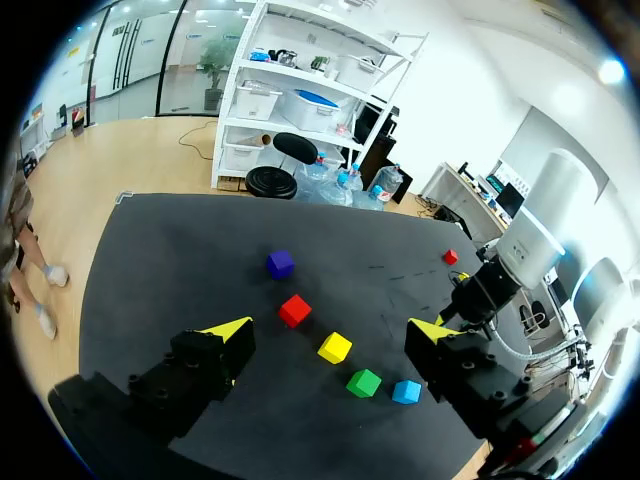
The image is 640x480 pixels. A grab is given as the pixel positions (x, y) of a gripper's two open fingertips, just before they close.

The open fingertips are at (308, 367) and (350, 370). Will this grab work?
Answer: No

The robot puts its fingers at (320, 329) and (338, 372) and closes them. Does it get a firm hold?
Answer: Yes

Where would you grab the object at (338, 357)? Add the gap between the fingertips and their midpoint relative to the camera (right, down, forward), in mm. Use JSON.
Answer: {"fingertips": [[315, 339], [346, 360]], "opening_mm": 53, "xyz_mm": [2, 146, 265]}

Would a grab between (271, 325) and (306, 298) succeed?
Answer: Yes

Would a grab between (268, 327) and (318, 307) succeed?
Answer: Yes

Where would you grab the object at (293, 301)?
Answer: [[279, 301], [306, 327]]

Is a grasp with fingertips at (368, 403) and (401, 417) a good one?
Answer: No

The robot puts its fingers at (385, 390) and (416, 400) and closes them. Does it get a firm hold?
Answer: Yes

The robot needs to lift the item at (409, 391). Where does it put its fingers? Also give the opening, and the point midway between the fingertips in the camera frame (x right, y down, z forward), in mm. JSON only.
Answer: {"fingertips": [[398, 369], [404, 417]], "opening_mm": 85, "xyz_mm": [110, 228, 249]}

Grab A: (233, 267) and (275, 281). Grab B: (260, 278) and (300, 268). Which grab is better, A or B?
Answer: B

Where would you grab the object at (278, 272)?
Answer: [[258, 262], [298, 274]]

